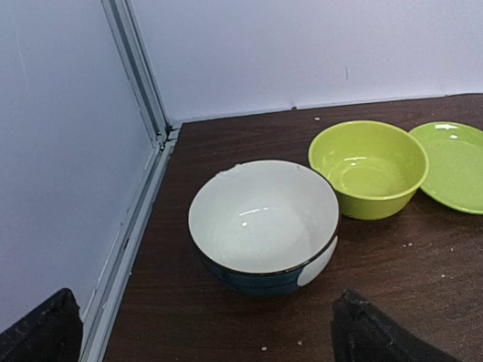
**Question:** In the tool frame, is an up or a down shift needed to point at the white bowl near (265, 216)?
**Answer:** down

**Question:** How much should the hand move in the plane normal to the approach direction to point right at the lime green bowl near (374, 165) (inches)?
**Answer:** 6.9 in to the right and 1.7 in down

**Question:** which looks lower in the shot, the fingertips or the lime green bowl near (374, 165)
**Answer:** the fingertips

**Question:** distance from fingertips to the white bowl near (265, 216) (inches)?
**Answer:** 6.7 in

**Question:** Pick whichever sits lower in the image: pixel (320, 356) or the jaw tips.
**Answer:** pixel (320, 356)

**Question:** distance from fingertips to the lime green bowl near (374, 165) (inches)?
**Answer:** 10.4 in

